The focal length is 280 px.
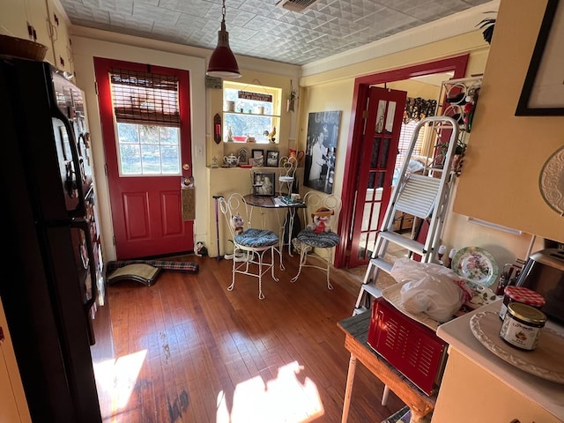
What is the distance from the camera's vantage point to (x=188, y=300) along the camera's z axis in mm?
2584

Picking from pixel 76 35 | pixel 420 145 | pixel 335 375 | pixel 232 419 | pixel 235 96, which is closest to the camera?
pixel 232 419

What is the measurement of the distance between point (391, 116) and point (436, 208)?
178 centimetres

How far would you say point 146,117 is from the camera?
2877mm

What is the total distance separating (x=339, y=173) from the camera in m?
3.16

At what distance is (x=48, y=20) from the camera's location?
5.71 feet

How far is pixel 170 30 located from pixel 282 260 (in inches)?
104

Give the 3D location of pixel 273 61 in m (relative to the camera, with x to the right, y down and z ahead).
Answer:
(-0.10, -1.78, 3.27)

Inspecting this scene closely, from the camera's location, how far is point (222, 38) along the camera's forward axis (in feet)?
5.98

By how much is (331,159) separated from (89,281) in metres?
2.61

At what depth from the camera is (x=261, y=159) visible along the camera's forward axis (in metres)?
3.52

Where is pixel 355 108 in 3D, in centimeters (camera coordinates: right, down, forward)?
(76, -106, 284)

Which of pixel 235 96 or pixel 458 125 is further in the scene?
pixel 235 96

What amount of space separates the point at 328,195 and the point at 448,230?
5.08ft

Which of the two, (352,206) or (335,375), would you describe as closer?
(335,375)

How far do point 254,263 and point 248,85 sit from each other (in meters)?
2.09

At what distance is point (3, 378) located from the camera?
0.89 meters

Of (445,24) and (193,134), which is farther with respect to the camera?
(193,134)

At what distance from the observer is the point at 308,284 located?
2977mm

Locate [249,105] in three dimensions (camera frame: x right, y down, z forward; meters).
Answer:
(-0.40, -1.31, 3.41)

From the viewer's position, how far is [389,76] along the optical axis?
2.47 m

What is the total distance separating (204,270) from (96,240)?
1233 millimetres

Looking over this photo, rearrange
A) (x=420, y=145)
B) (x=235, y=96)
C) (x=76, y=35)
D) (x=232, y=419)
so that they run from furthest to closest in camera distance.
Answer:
(x=420, y=145)
(x=235, y=96)
(x=76, y=35)
(x=232, y=419)
